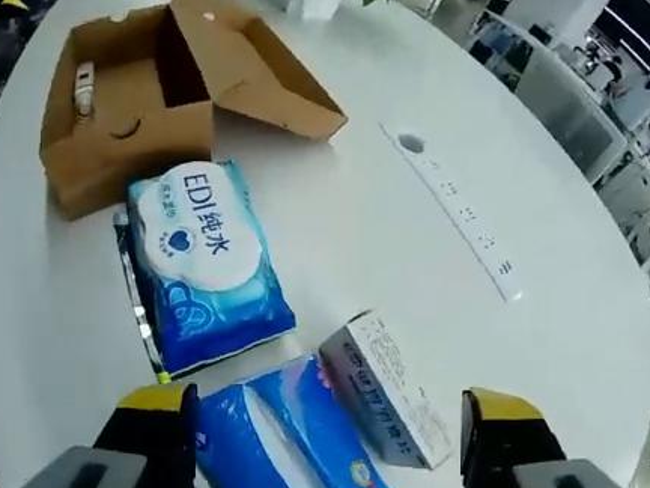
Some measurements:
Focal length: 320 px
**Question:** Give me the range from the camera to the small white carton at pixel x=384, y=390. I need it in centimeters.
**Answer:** The range from the camera to the small white carton at pixel x=384, y=390 is 17.9 cm.

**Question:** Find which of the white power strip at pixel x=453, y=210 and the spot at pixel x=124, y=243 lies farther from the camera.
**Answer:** Given the white power strip at pixel x=453, y=210 and the spot at pixel x=124, y=243, the farther one from the lens is the white power strip at pixel x=453, y=210.

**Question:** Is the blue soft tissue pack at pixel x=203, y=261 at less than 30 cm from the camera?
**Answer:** yep

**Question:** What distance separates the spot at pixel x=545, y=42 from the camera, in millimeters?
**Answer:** The camera sees the spot at pixel x=545, y=42 at a depth of 3260 mm.

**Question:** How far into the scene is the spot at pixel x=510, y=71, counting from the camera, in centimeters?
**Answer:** The distance between the lens and the spot at pixel x=510, y=71 is 314.5 cm.

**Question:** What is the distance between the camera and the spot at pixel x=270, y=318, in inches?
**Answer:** The range from the camera to the spot at pixel x=270, y=318 is 8.0 in.

